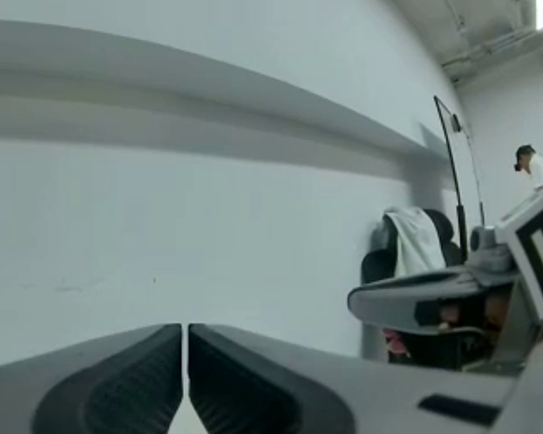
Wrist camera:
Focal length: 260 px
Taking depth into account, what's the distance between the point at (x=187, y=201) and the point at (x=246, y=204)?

6.7 inches

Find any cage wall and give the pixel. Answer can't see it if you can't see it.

can't see it

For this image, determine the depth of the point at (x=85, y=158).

15.9 inches

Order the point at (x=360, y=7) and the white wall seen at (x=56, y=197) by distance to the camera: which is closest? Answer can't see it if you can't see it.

The white wall seen at (x=56, y=197)

